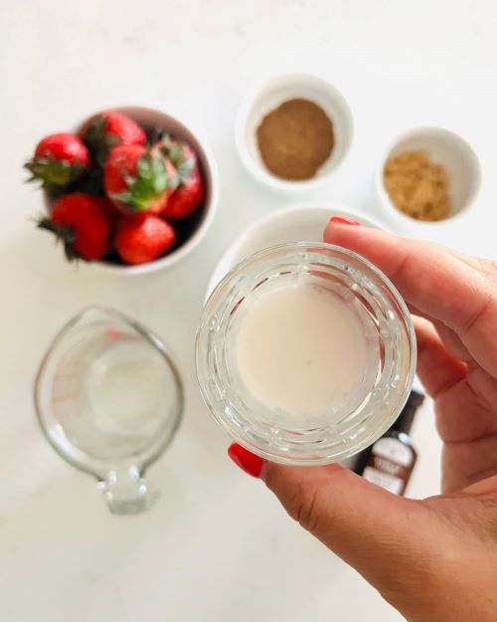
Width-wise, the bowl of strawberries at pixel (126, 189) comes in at 11.1 cm.
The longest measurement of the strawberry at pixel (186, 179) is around 4.5 cm.
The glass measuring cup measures 9.3 cm across.
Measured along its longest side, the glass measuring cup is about 13.2 cm.
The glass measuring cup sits 58.8 cm from the camera.
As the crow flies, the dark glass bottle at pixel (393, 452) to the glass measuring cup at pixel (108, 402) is 18.3 cm.
